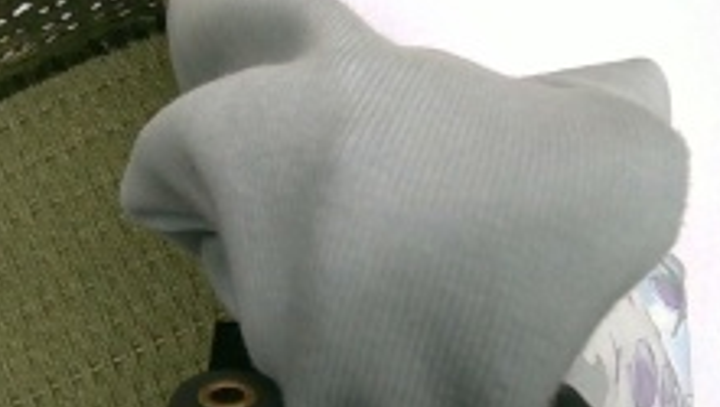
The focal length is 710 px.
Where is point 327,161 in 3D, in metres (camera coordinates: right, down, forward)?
(-0.004, -0.004, 0.075)

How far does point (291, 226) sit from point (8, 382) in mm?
370

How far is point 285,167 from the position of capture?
0.077 metres

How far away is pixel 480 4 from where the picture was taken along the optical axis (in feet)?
1.521

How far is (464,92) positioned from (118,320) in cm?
35.6

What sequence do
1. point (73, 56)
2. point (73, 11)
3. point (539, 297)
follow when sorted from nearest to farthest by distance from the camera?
point (539, 297) < point (73, 11) < point (73, 56)

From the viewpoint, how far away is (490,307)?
71 millimetres

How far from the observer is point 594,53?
1.541 feet

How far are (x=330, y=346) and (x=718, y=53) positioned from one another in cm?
48.0

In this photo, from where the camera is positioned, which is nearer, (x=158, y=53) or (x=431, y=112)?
(x=431, y=112)

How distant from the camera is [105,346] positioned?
38.8 centimetres

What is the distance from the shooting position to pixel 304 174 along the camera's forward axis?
7.6 centimetres

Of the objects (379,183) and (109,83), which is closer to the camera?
(379,183)

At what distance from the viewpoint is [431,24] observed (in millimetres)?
456

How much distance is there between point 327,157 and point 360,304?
0.016 metres

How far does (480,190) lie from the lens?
0.073m

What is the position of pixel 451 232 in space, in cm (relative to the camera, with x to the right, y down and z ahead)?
(0.9, 0.3, 7.1)

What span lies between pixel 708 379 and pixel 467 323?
43.3 centimetres

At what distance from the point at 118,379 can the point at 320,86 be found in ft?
1.161

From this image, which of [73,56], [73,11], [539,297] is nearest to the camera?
[539,297]

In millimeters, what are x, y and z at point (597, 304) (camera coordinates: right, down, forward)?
(23, 10, 74)

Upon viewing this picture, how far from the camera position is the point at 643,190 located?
76 millimetres

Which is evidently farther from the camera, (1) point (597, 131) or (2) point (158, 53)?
(2) point (158, 53)
